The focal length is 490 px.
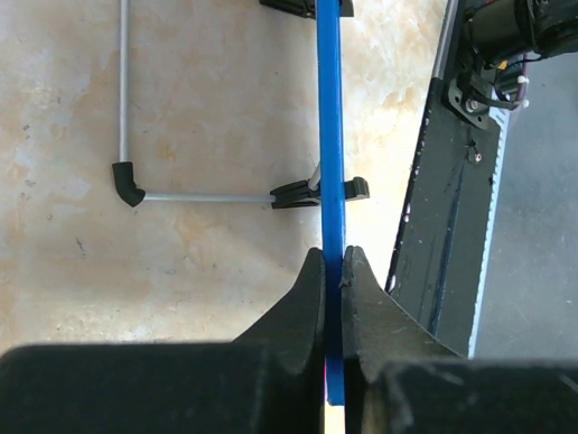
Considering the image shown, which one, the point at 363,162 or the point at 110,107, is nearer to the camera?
the point at 110,107

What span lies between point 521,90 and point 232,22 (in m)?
0.374

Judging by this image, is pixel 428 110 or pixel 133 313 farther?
pixel 428 110

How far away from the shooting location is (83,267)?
269 millimetres

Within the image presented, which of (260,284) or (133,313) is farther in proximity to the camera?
(260,284)

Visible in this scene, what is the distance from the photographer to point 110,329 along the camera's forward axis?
0.275m

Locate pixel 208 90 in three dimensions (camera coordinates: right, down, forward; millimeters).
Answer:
(-51, -83, 318)

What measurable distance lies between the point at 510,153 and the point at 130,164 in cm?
42.4

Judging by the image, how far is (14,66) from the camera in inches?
10.08

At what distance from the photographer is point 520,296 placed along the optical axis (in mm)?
516

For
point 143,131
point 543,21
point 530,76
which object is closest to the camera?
point 143,131

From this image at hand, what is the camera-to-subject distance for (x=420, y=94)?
44.8 cm

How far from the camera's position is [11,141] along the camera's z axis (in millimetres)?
254

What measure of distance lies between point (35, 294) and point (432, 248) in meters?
0.316

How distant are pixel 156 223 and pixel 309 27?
195mm

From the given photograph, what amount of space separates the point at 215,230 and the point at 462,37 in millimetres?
339

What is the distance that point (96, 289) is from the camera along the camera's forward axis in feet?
0.892

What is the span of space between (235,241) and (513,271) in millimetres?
341

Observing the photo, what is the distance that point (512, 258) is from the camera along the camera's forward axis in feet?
1.687

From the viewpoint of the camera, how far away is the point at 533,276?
1.764ft

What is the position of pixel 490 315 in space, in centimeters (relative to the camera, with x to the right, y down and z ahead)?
(20.5, 10.0, 47.9)

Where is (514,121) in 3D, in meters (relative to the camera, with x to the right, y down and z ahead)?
(0.266, -0.112, 0.542)

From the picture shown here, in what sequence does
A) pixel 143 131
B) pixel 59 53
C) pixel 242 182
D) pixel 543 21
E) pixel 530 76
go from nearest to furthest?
pixel 59 53, pixel 143 131, pixel 242 182, pixel 543 21, pixel 530 76
